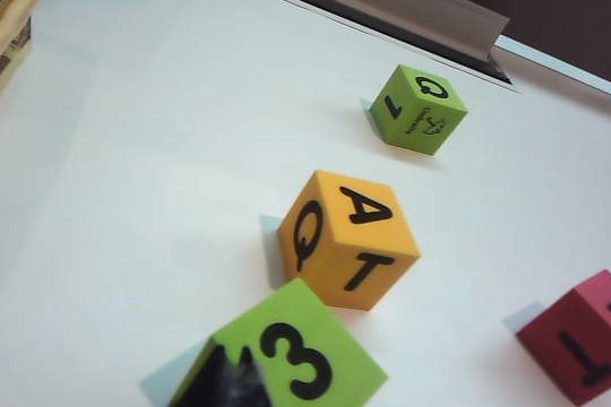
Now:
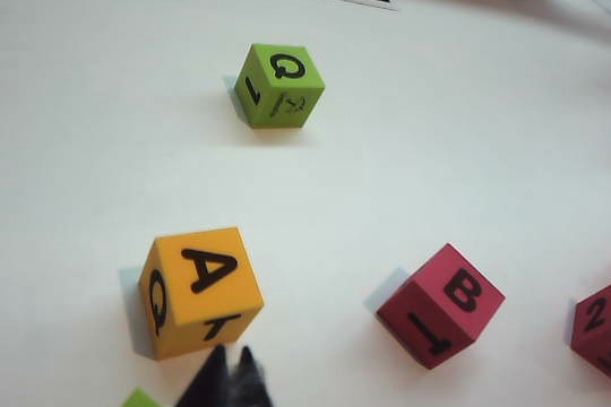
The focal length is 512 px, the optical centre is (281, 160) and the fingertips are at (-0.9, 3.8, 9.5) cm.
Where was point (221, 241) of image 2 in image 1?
[376, 192]
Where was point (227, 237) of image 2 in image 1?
[382, 191]
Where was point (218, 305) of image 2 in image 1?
[375, 241]
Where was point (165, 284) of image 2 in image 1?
[324, 208]
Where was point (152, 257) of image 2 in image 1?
[306, 191]
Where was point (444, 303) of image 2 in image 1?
[610, 320]
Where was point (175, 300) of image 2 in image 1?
[334, 221]
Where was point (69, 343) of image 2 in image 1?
[210, 258]
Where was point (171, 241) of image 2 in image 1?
[330, 177]
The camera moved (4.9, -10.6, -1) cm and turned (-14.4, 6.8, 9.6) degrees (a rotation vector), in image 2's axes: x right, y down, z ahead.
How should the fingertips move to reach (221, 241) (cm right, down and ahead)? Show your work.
Match in image 1: (376, 192)
Lens distortion: small
Corrected for the turn = (376, 192) rotated by (14.4, -6.8, -9.6) degrees = (309, 52)
Disparity in y = 52 − 241 = -189 px
Pixels from centre = 52 − 160 = -108 px
Depth = (focal length × move down − pixels from centre × move ahead) ÷ disparity = (512 × (-10.6) − (-108) × (-1)) ÷ (-189) = (-5427.2 − 108) ÷ (-189) = -5535.2 ÷ (-189) = 29.3 cm
Right of the camera = (x − centre x) × depth ÷ focal length = (221 − 281) × 29.3 ÷ 512 = -3.4 cm
Down from the camera = (y − centre y) × depth ÷ focal length = (241 − 160) × 29.3 ÷ 512 = 4.6 cm
Offset = (right, down, depth) − fingertips = (-3.4, 4.6, 29.3) − (-0.9, 3.8, 9.5) = (-2.5, 0.8, 19.8) cm
Between the fingers? no
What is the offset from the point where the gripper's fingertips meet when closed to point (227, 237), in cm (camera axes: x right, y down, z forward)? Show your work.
Match in image 1: (382, 191)
Lens distortion: small
Corrected for the turn = (382, 191) rotated by (14.4, -6.8, -9.6) degrees = (314, 50)
Disparity in y = 50 − 237 = -187 px
Pixels from centre = 50 − 160 = -110 px
Depth = (focal length × move down − pixels from centre × move ahead) ÷ disparity = (512 × (-10.6) − (-110) × (-1)) ÷ (-187) = (-5427.2 − 110) ÷ (-187) = -5537.2 ÷ (-187) = 29.6 cm
Right of the camera = (x − centre x) × depth ÷ focal length = (227 − 281) × 29.6 ÷ 512 = -3.1 cm
Down from the camera = (y − centre y) × depth ÷ focal length = (237 − 160) × 29.6 ÷ 512 = 4.5 cm
Offset = (right, down, depth) − fingertips = (-3.1, 4.5, 29.6) − (-0.9, 3.8, 9.5) = (-2.2, 0.7, 20.1) cm
Between the fingers? no
